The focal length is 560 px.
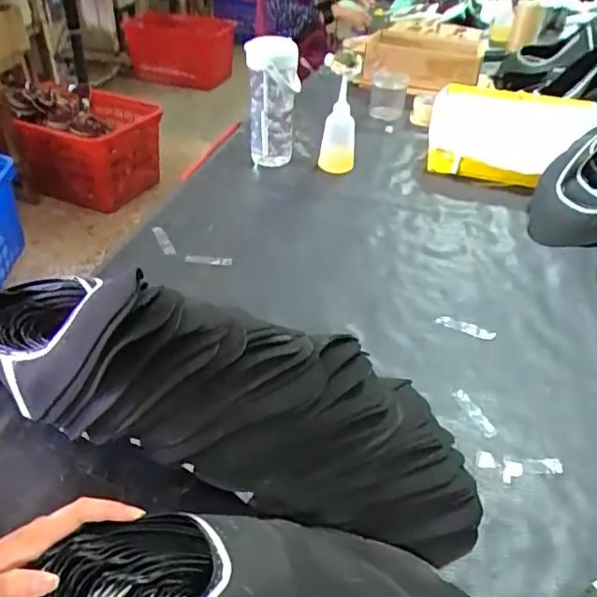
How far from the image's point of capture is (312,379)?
0.469m

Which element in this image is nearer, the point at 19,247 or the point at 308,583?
the point at 308,583

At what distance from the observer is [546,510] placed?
1.677 ft

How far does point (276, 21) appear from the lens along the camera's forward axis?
2.117m

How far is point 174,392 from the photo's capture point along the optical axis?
452 millimetres

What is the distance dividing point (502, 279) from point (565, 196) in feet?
0.777

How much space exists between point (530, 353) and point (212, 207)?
576mm

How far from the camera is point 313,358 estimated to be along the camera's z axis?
18.72 inches

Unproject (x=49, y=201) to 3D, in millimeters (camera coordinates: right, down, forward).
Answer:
(-1061, -412, 2361)

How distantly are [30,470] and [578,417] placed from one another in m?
0.551

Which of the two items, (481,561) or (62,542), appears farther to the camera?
(481,561)

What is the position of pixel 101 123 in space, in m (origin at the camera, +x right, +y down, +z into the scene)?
(-0.822, -0.728, 2.317)

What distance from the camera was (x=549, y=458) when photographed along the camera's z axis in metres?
0.551

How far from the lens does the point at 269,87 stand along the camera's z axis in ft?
3.238

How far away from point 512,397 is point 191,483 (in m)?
0.356

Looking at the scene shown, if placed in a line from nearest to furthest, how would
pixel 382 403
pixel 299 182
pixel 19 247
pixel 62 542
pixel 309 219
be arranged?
pixel 62 542 → pixel 382 403 → pixel 309 219 → pixel 299 182 → pixel 19 247

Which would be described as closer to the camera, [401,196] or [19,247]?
[401,196]

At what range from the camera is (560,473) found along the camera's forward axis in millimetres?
541

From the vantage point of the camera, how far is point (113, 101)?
8.258ft

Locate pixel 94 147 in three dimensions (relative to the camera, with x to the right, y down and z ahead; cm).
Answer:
(-77.0, -57.2, 210.0)

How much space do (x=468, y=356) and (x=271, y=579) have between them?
0.406m

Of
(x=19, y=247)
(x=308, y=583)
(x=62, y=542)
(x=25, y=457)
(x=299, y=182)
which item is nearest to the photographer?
(x=308, y=583)

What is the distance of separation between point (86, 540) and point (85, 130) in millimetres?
2139
